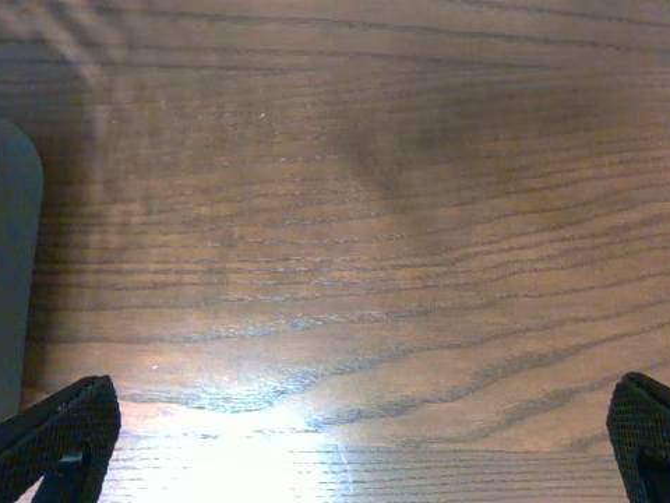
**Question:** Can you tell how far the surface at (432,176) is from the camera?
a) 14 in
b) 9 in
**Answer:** b

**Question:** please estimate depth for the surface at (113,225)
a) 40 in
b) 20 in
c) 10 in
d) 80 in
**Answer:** c

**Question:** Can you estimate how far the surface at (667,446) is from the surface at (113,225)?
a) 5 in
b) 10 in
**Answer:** b

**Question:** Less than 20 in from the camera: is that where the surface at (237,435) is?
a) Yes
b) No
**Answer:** a

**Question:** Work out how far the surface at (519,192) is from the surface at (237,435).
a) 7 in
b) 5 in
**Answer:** a

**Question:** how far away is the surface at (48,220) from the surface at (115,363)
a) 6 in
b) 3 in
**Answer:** b

